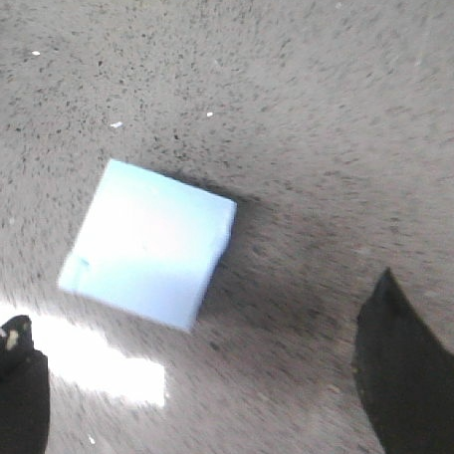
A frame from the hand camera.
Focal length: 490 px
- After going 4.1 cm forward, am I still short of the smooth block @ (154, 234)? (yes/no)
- yes
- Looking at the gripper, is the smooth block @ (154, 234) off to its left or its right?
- Hmm, left.
